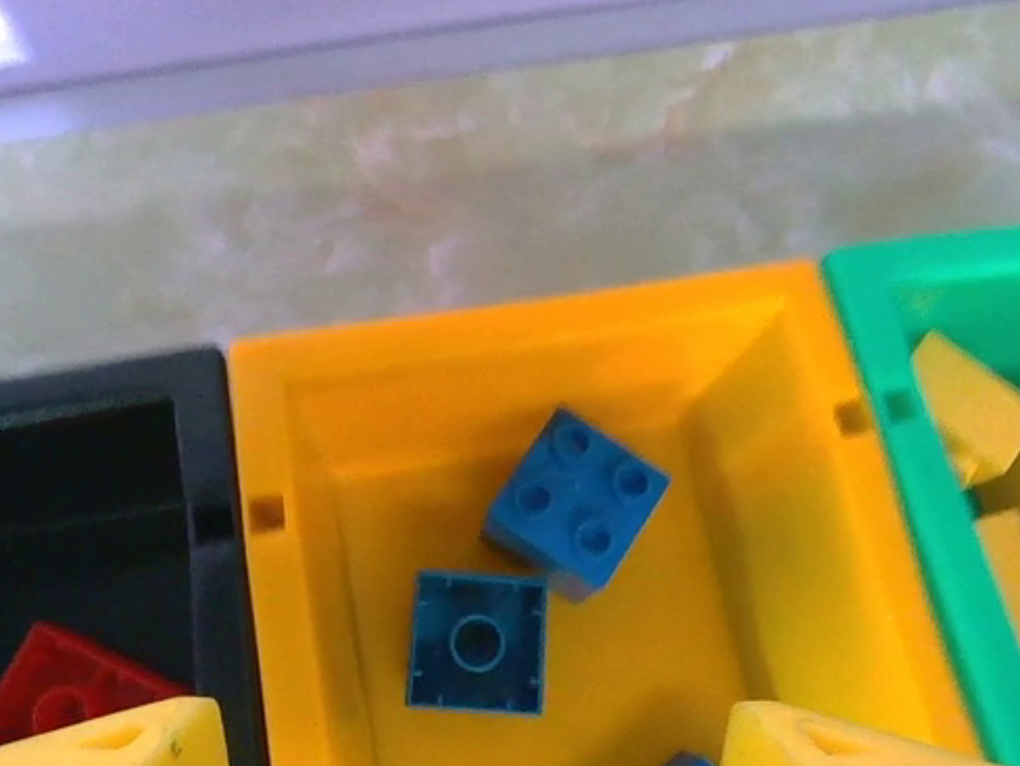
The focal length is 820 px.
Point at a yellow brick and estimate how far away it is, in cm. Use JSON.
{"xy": [1012, 543], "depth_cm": 19.5}
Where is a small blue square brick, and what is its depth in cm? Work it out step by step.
Pixel: (478, 627)
Opposite edges: (474, 708), (482, 576)
Apparent size = √((482 - 474)² + (708 - 576)²) = 132 px
Actual size ≈ 3.1 cm
Depth = focal length · actual size / apparent size = 820 · 3.1 / 132 = 19.3 cm
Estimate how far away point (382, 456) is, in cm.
20.6
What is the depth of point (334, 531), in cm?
20.3
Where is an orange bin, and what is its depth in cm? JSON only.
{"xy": [770, 585], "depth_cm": 18.9}
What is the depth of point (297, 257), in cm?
24.8
